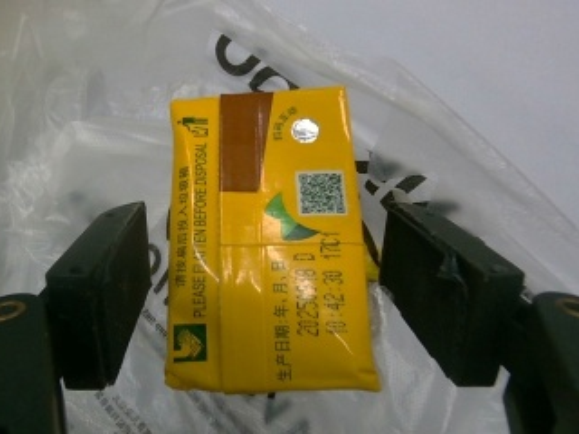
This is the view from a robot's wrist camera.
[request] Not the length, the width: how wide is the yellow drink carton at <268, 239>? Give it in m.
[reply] ~0.040 meters
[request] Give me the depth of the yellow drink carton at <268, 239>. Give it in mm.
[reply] ~77 millimeters
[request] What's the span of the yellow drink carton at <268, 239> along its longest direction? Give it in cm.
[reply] ~6.2 centimeters
